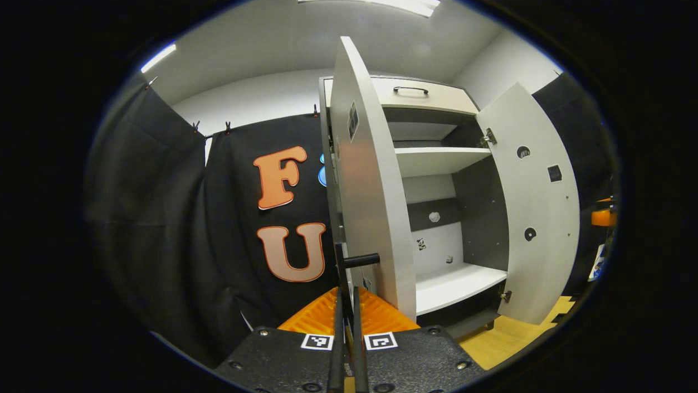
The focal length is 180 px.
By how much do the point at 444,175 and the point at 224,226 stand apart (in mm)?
535

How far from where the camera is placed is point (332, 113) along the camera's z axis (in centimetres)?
20.6

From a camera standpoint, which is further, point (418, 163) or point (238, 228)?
point (238, 228)

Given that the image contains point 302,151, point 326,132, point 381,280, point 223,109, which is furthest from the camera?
point 223,109

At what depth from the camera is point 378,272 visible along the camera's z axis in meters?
0.115

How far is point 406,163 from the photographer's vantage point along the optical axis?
0.780 feet

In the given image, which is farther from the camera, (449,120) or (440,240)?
(440,240)

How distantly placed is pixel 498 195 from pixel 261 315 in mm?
623

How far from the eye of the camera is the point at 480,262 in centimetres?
26.2

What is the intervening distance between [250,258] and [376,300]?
1.278 ft

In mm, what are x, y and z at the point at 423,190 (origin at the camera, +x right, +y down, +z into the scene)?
(153, -15, 346)

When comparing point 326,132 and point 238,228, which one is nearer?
point 326,132

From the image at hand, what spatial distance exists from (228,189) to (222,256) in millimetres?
193

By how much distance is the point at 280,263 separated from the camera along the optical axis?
1.238 feet

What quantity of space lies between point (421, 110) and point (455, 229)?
0.938ft

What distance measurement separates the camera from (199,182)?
1.067 feet

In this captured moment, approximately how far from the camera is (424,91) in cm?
22.1

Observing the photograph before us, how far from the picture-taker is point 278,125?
45.1 cm

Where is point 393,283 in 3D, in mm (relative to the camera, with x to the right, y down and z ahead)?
(27, 59, 92)

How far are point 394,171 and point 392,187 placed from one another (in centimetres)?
1.1

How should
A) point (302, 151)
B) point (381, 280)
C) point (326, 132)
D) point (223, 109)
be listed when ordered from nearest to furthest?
point (381, 280), point (326, 132), point (302, 151), point (223, 109)

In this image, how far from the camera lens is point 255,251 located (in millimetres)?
377

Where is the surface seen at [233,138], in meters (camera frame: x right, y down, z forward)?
(-0.340, -0.196, 0.418)
